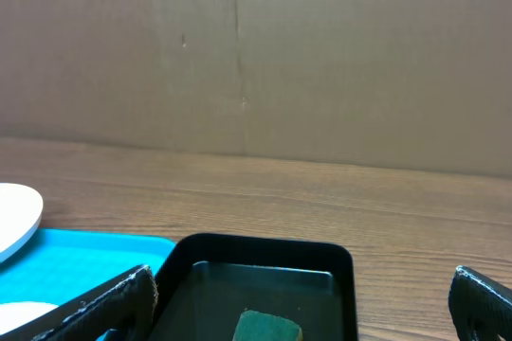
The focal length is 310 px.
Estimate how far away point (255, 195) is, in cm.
50.8
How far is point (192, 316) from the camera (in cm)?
28.7
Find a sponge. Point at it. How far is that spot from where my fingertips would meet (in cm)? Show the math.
Where the fingertips would meet: pixel (300, 282), depth ≈ 9.5 cm
Sponge: pixel (262, 327), depth ≈ 25.5 cm
Forward = object depth − fingertip depth = 25.5 − 9.5 = 16.0 cm
Right of the fingertips ≈ -3.2 cm
Down from the fingertips ≈ 9.7 cm
Distance = √(forward² + right² + down²) = √(16.0² + (-3.2)² + 9.7²) = 19.0 cm
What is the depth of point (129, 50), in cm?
58.2
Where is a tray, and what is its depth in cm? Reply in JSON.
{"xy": [226, 275], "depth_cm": 33.7}
